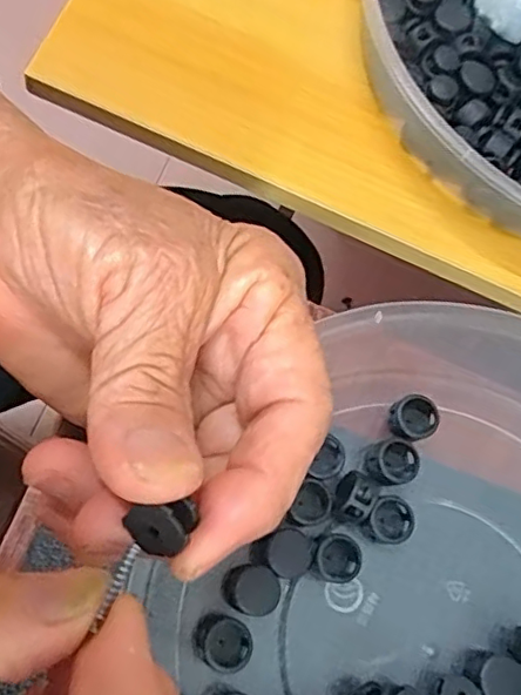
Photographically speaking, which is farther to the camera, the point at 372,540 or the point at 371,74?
the point at 371,74

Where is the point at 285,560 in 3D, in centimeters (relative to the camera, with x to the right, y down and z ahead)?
(0.7, 7.6, 22.7)

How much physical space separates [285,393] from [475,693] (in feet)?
0.500

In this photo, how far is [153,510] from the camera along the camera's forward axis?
0.408ft

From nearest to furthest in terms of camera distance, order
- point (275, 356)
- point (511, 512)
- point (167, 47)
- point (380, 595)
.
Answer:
point (275, 356) < point (380, 595) < point (511, 512) < point (167, 47)

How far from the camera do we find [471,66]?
1.092ft

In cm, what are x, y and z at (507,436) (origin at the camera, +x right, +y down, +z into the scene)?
(9.7, 3.8, 27.8)

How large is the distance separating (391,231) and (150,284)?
188 millimetres

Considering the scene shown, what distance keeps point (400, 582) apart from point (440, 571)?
17 millimetres

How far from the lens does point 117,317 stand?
14.3 cm

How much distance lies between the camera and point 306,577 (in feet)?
0.768

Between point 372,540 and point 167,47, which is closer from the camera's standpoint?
point 372,540

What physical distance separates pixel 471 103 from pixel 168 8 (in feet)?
0.483

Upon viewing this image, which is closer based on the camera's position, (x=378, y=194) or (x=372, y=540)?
(x=372, y=540)

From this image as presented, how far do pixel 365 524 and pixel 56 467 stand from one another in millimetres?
141

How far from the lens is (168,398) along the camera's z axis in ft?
0.456

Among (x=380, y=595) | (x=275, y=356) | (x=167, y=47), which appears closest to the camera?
(x=275, y=356)

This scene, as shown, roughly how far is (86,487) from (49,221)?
6.2cm

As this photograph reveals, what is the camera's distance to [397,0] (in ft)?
1.120

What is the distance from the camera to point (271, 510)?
134 millimetres

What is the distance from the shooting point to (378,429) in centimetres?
26.1

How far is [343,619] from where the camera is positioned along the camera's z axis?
234 millimetres

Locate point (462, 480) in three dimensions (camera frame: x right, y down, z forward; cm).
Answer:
(7.7, 5.5, 26.8)
